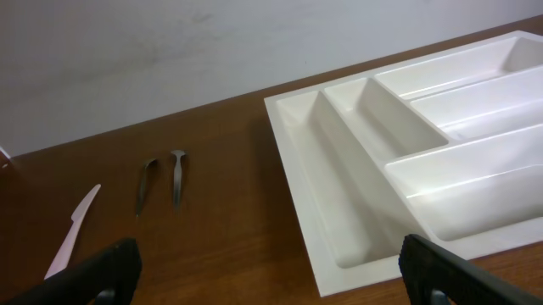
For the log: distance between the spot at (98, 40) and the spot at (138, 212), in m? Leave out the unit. 0.365
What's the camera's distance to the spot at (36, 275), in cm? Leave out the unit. 32.6
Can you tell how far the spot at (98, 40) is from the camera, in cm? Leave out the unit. 52.4
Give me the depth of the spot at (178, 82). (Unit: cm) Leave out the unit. 58.7
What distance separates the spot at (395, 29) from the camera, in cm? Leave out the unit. 58.9
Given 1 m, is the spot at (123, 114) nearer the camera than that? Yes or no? yes
